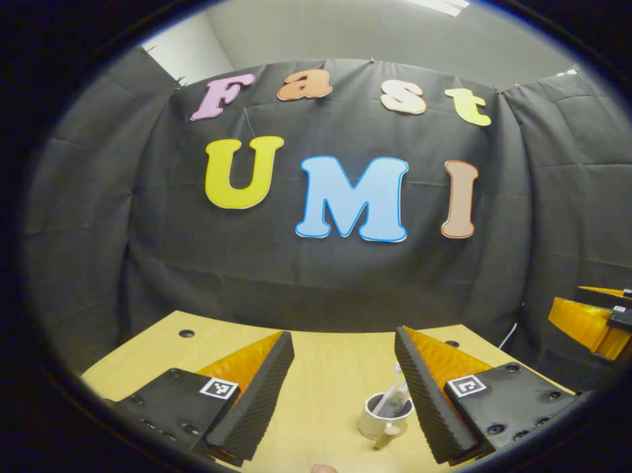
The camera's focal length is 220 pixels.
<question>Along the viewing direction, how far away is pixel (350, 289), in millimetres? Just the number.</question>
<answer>660</answer>
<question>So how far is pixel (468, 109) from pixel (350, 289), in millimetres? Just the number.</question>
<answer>934</answer>
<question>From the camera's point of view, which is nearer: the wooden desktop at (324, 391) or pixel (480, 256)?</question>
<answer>wooden desktop at (324, 391)</answer>
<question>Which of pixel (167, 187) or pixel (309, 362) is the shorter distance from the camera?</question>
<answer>pixel (309, 362)</answer>
